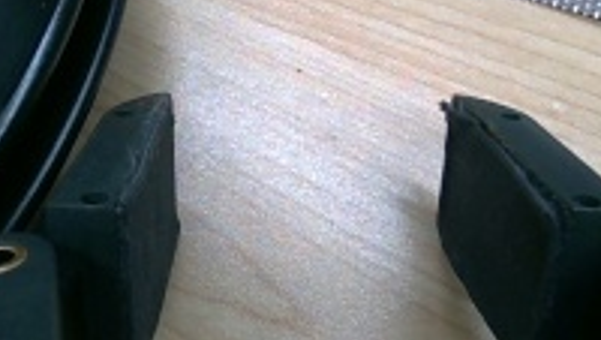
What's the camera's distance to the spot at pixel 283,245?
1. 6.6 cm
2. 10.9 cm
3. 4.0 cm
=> 2
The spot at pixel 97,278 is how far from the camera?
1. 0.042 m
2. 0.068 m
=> 2
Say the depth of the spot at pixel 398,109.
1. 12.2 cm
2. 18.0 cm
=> 1
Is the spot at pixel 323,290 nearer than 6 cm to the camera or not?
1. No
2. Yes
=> 1
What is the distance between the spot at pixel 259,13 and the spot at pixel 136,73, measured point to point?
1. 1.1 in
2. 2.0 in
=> 1
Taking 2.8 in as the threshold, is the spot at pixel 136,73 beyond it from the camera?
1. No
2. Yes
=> 2
